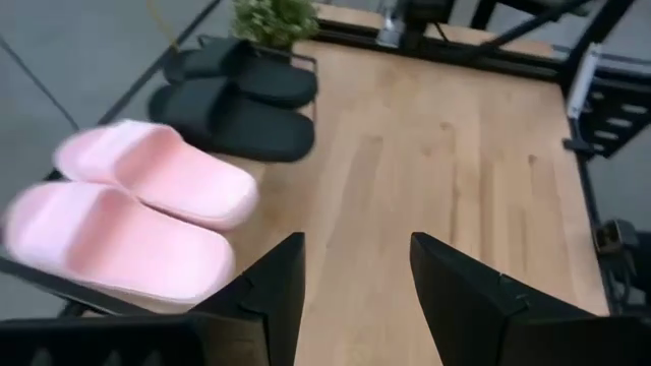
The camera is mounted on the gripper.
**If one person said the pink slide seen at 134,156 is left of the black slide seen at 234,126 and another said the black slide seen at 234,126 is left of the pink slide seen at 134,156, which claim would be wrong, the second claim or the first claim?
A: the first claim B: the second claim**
B

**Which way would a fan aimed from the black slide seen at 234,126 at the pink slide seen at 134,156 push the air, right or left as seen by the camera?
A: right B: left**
B

